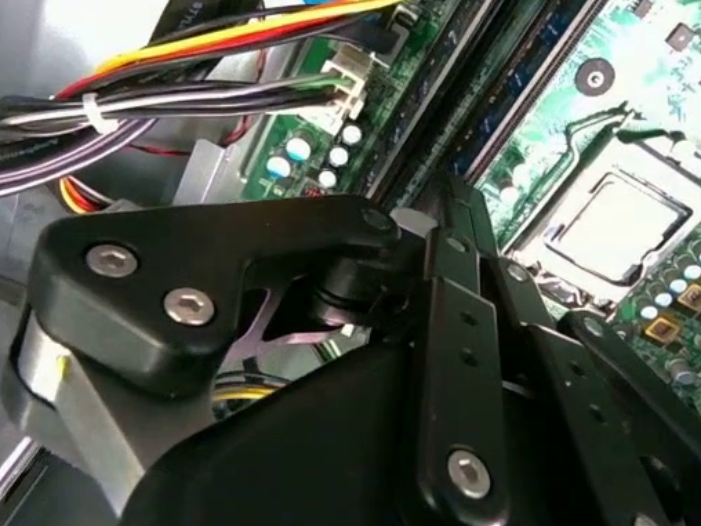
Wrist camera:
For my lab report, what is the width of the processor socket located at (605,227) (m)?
roughly 0.057 metres
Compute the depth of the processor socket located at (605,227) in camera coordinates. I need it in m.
roughly 0.189 metres
